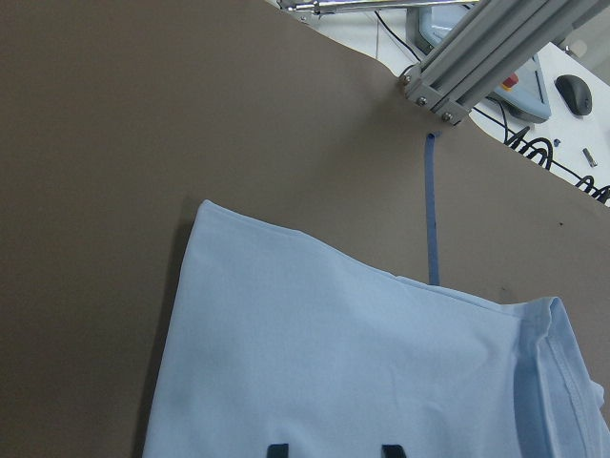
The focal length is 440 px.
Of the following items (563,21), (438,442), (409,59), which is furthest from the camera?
(409,59)

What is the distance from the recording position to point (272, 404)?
0.23m

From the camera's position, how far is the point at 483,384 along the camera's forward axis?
314 mm

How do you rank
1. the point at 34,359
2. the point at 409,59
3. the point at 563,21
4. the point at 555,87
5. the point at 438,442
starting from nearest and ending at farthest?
the point at 34,359
the point at 438,442
the point at 563,21
the point at 409,59
the point at 555,87

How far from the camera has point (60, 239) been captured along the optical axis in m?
0.22

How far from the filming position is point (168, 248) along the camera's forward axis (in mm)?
244

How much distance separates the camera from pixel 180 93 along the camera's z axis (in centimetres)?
29.8

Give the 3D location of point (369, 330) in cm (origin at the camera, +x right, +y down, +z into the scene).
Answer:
(4.1, 6.4, 28.5)

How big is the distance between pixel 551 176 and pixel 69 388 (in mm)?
528

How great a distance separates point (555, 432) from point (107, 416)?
30.9 centimetres

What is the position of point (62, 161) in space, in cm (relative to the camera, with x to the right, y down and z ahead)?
(-13.0, -3.7, 23.6)

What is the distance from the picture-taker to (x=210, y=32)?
339 mm

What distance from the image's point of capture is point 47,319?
20.0cm

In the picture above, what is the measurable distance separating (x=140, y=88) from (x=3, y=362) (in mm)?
178

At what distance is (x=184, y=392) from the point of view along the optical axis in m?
0.21

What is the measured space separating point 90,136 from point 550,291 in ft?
1.31

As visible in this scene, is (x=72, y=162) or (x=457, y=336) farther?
(x=457, y=336)

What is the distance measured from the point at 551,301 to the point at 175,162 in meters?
0.33

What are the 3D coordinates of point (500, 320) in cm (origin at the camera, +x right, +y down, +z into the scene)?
(15.6, 7.1, 35.4)

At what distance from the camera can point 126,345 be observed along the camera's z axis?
21.1 centimetres

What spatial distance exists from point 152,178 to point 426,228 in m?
0.22

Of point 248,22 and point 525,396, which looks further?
point 248,22

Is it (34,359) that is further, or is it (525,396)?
(525,396)
